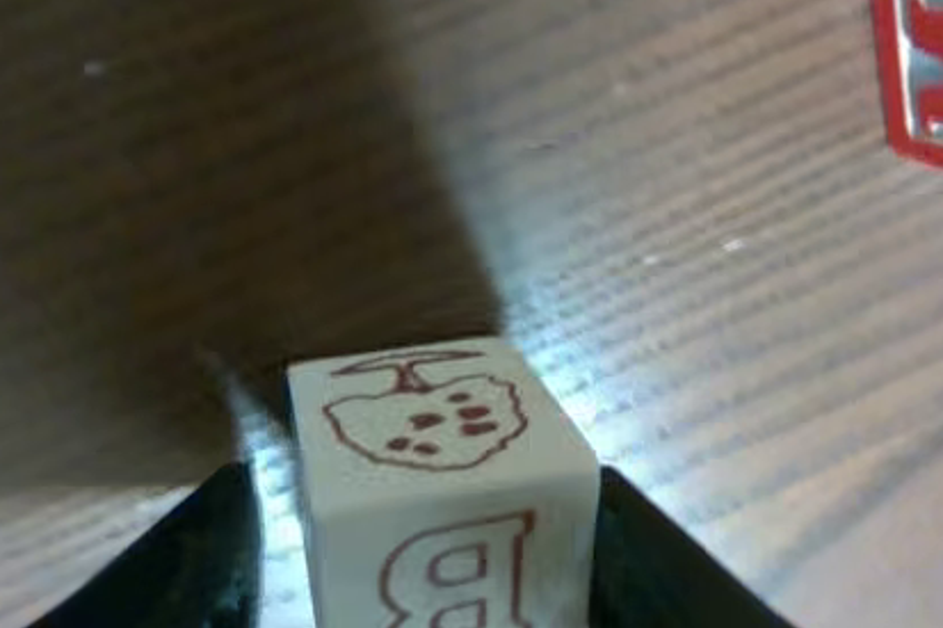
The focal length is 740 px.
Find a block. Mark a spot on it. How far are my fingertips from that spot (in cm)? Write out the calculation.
Where the fingertips would meet: pixel (411, 503), depth ≈ 9.5 cm
Block: pixel (450, 471), depth ≈ 7.9 cm
Ahead = object depth - fingertip depth = 7.9 - 9.5 = -1.6 cm
Right of the fingertips ≈ 0.4 cm
Down from the fingertips ≈ -0.9 cm
Distance = √(ahead² + right² + down²) = √((-1.6)² + 0.4² + (-0.9)²) = 1.9 cm
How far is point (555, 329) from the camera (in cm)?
10.8
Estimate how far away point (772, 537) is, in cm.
13.5
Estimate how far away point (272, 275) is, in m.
0.094
